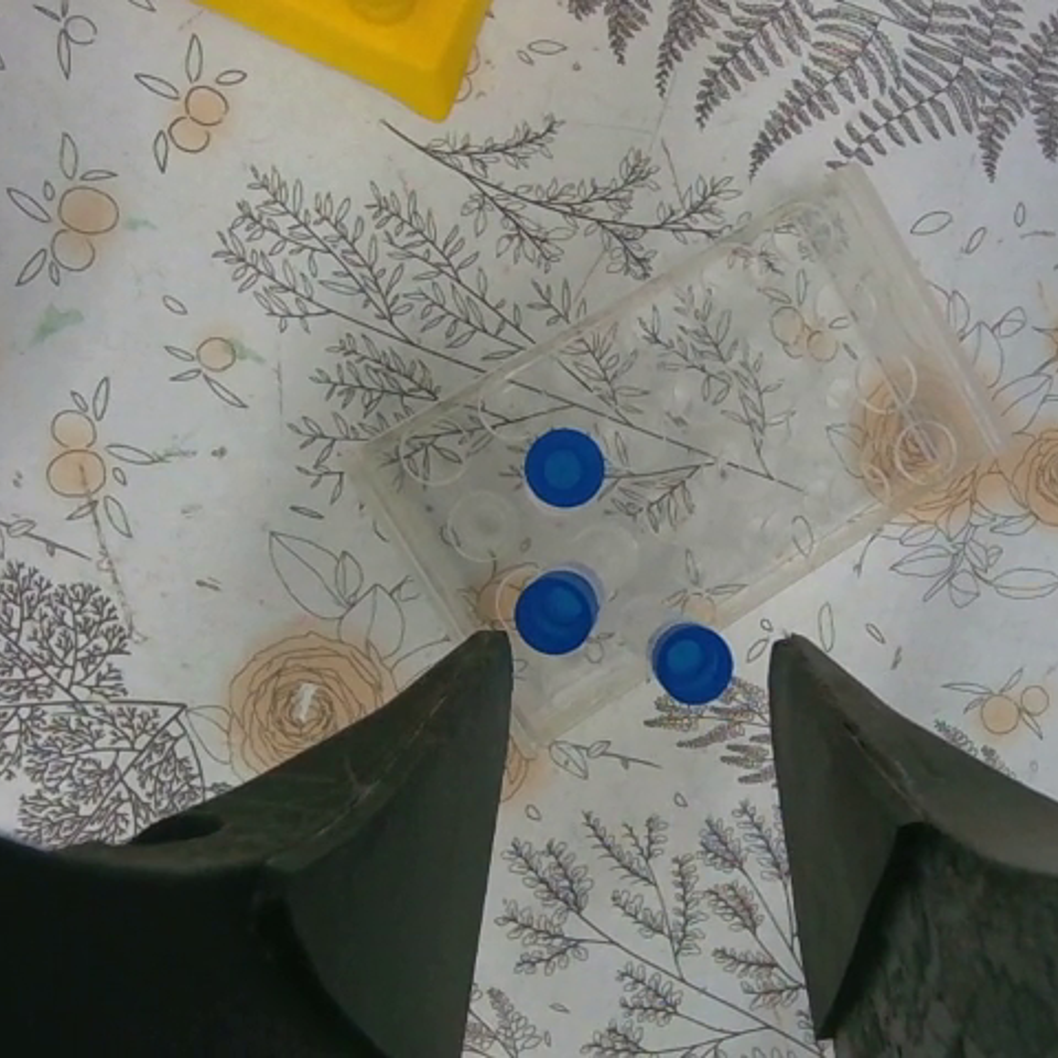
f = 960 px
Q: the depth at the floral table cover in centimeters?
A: 22.0
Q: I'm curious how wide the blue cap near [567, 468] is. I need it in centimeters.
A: 1.3
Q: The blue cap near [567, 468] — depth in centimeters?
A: 15.1
